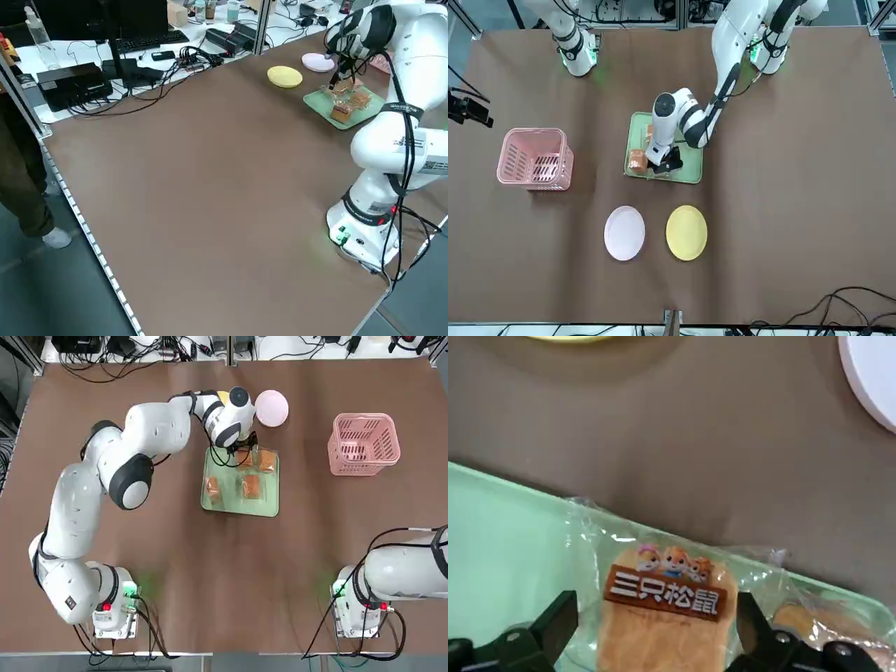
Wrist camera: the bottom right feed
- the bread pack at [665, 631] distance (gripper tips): 2 cm.
